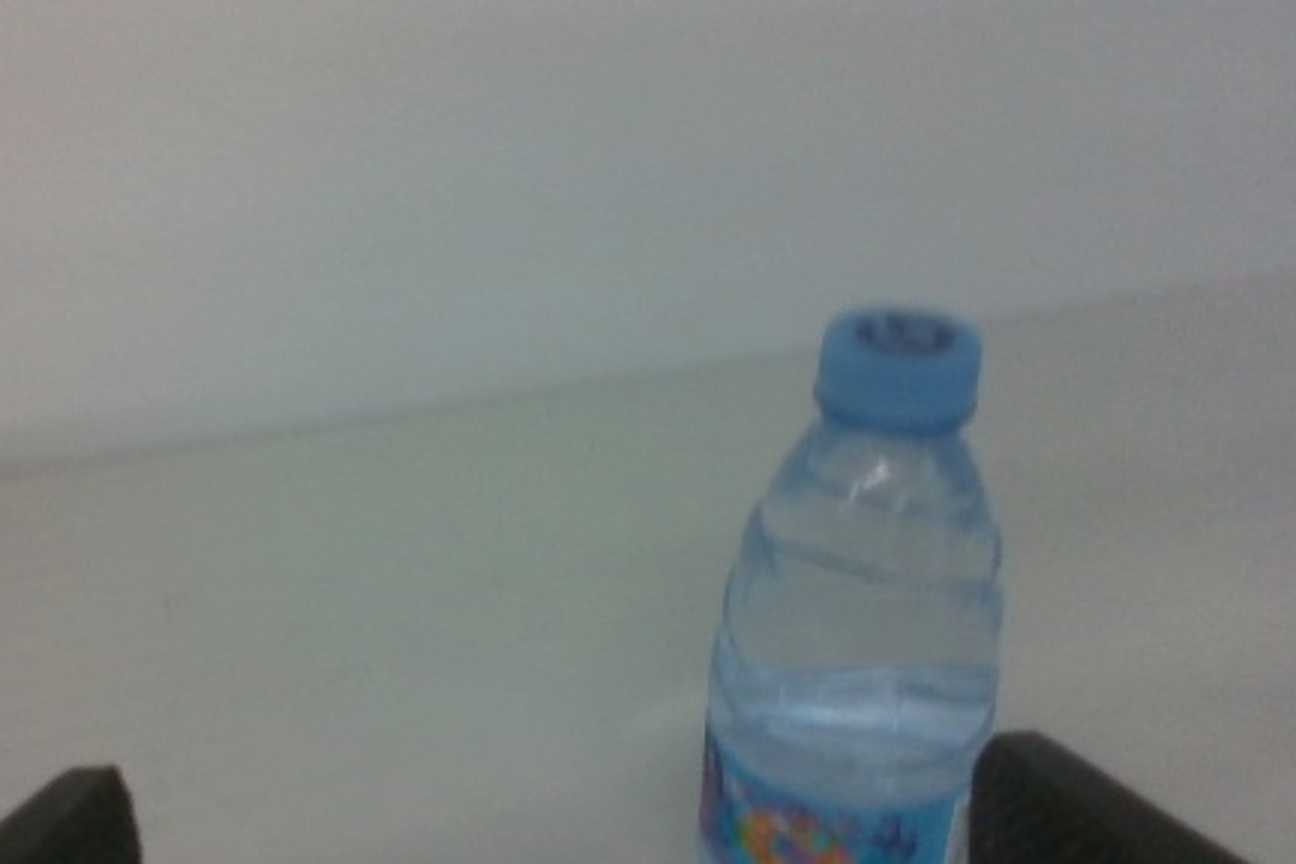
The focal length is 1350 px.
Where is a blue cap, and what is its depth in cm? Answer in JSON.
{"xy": [898, 370], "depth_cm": 26.4}
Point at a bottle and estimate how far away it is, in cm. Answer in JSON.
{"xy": [853, 676], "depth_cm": 29.4}
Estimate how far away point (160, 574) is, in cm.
49.8
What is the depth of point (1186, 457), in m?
0.576
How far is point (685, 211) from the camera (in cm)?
61.1
